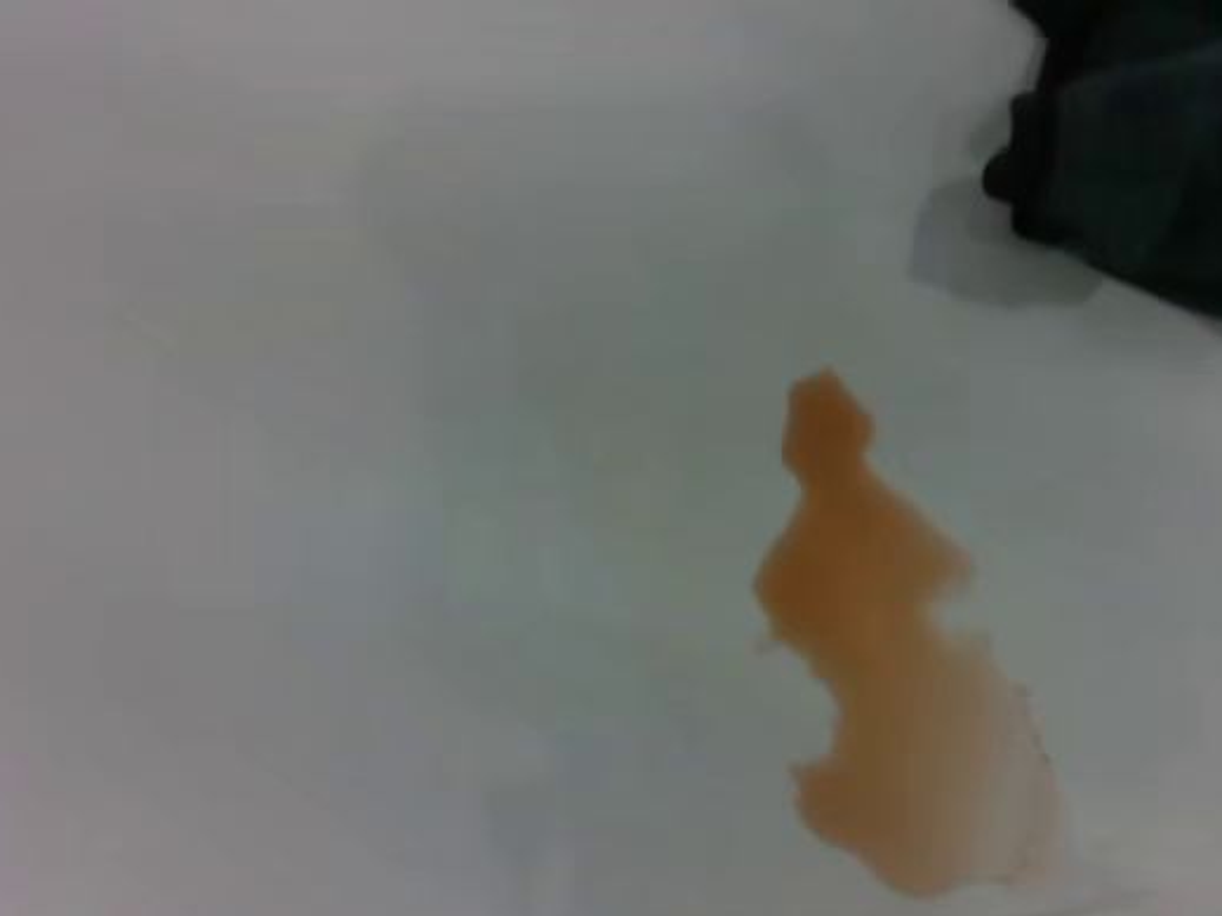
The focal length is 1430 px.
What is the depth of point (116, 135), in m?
0.318
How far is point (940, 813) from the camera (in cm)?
26.9
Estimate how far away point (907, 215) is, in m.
0.328
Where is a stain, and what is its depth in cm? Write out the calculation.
Pixel: (933, 787)
Edge pixels: (789, 421), (960, 884)
Apparent size = sqrt((960 - 789)^2 + (884 - 421)^2) = 494 px
True size ≈ 10.1 cm
Distance = focal length * true size / apparent size = 1430 * 10.1 / 494 = 29.2 cm
